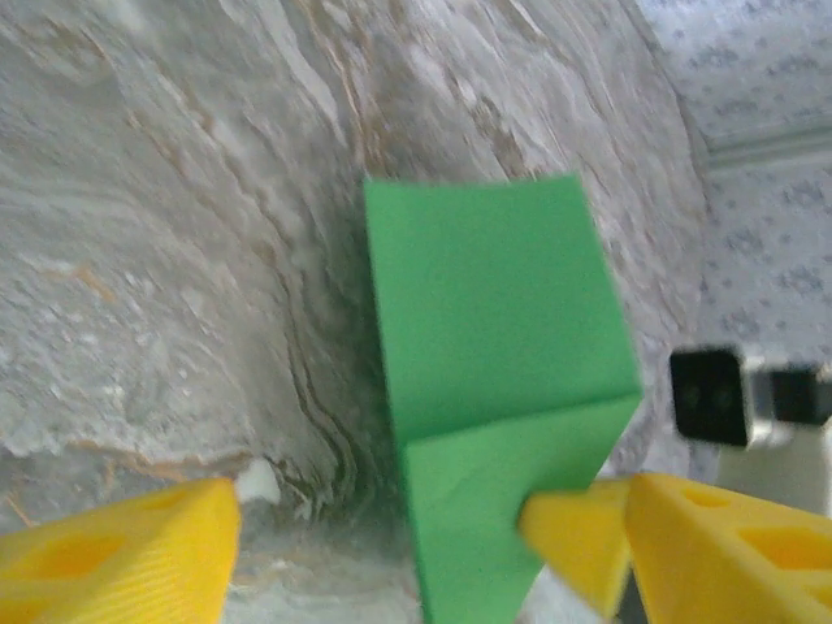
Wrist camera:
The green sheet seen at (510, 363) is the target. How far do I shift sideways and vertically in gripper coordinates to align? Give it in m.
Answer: Move 0.030 m to the right and 0.026 m down.
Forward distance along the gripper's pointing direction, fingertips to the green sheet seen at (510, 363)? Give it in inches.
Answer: Around 3.7 in to go.
